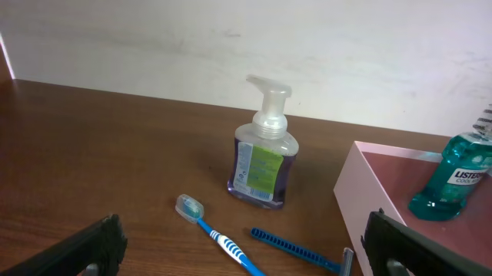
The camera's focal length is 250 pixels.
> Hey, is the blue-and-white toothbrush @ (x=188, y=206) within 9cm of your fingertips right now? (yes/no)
No
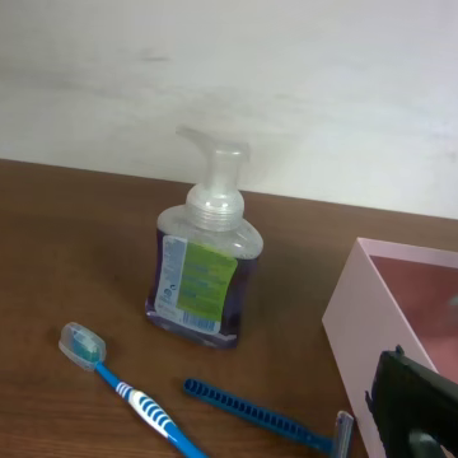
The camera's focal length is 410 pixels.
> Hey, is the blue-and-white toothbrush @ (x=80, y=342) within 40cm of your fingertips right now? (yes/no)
Yes
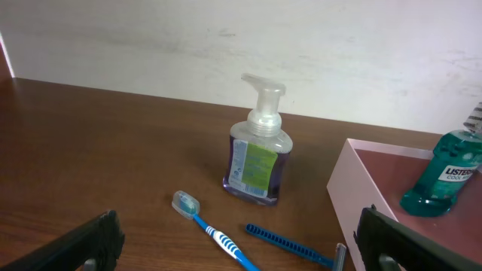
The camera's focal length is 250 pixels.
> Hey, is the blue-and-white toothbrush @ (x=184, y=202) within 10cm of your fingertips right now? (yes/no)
No
